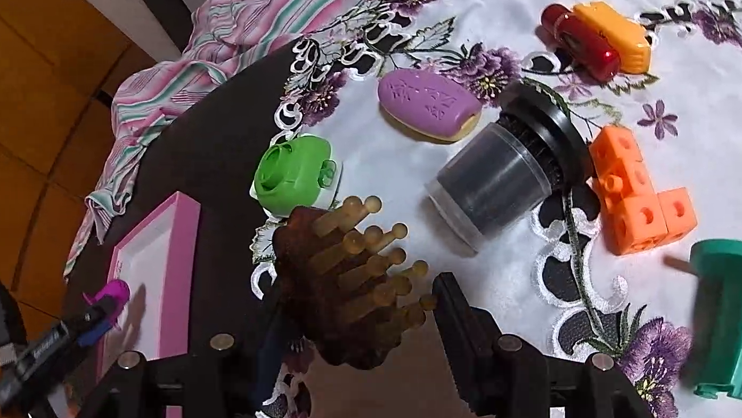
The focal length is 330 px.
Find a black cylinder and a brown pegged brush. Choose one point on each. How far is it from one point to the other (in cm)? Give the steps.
Black cylinder: at (506, 177), depth ≈ 12.4 cm
Brown pegged brush: at (351, 284), depth ≈ 9.8 cm
Difference in the image plane ≈ 7.0 cm
Depth difference = 12.4 - 9.8 = 2.6 cm
Total distance = √(difference in the image plane² + depth difference²) = √(7.0² + 2.6²) = 7.5 cm
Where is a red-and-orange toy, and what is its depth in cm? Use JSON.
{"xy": [596, 39], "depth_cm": 15.2}
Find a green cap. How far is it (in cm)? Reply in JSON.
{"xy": [295, 175], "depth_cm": 19.0}
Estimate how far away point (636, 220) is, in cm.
10.4
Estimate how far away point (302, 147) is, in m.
0.20
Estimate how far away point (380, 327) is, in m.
0.10
